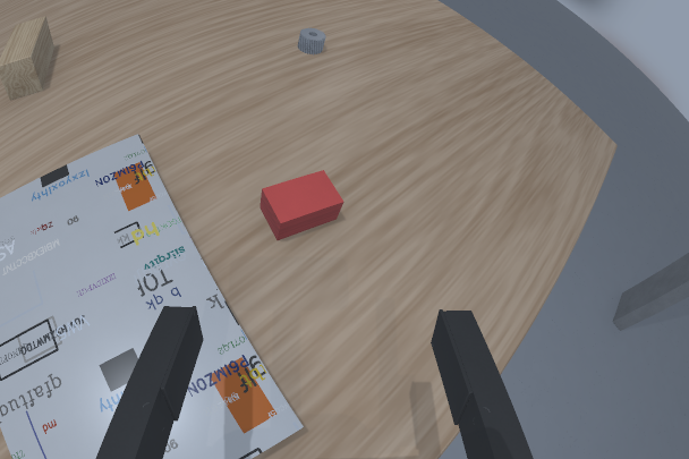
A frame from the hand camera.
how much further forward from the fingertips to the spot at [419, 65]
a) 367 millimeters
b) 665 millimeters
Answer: a
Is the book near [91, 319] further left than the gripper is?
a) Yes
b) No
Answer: a
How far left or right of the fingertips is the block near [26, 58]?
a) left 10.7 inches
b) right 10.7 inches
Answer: a
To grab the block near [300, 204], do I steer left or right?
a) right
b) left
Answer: b
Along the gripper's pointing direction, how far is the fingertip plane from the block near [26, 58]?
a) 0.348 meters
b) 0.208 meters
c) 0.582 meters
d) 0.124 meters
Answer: b
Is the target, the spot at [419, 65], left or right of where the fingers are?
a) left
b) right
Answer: b
